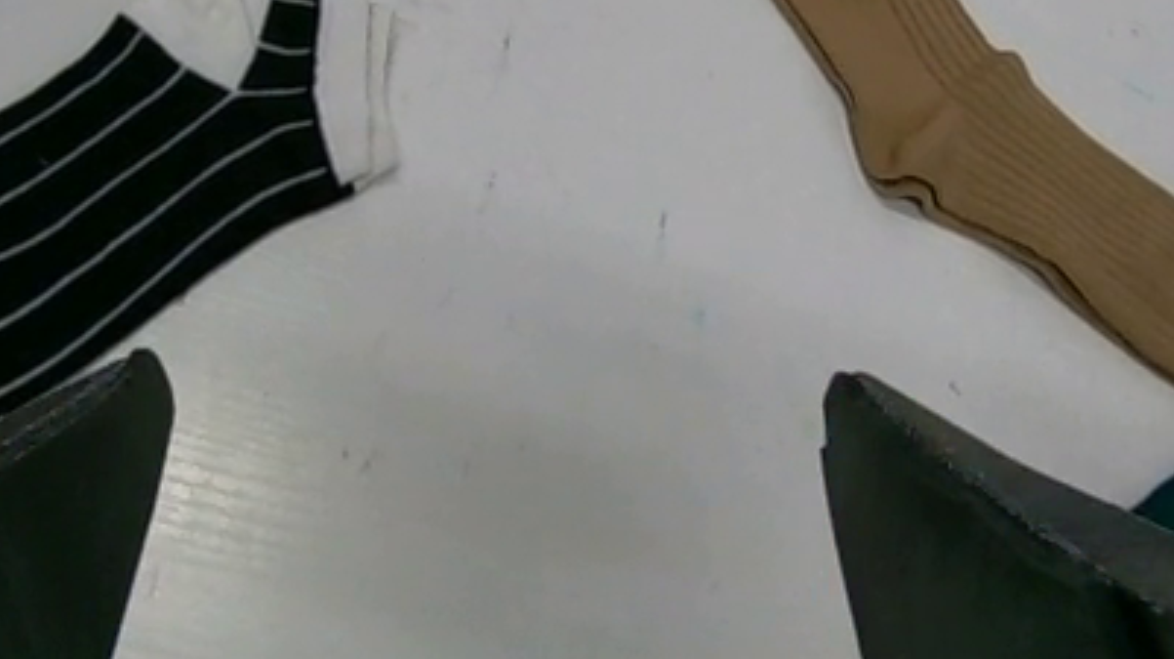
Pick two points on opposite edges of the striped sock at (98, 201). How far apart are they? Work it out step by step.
Physical size ~ 7.9 cm
Endpoints: (29, 94), (164, 304)
Apparent size = sqrt((164 - 29)**2 + (304 - 94)**2) = 250 px
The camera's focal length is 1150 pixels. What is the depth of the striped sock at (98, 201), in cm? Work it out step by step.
Distance = focal length * physical size / apparent size = 1150 * 7.9 / 250 = 36.3 cm
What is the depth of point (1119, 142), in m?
0.488
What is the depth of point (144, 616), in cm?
32.5
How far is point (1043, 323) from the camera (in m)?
0.446
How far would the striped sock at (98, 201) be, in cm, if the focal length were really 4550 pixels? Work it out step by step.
Distance = focal length * physical size / apparent size = 4550 * 7.9 / 250 = 143.8 cm
